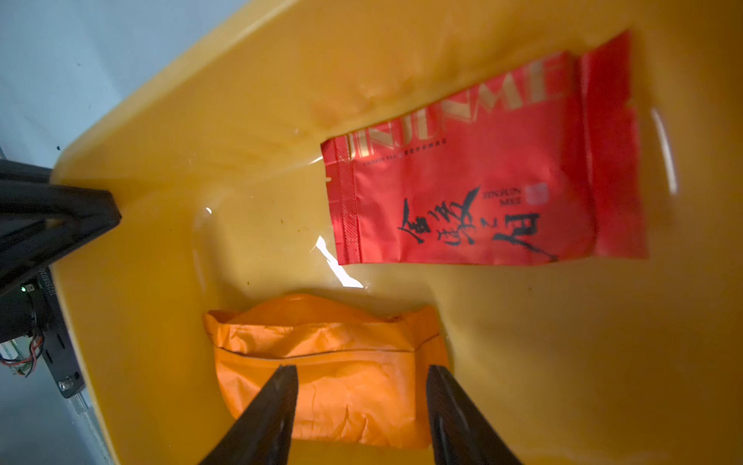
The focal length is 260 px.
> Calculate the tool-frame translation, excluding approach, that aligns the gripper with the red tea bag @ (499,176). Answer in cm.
It's 4.1 cm to the right and 6.6 cm up in the gripper's frame.
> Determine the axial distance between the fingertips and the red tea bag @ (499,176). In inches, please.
Estimated 0.7 in.
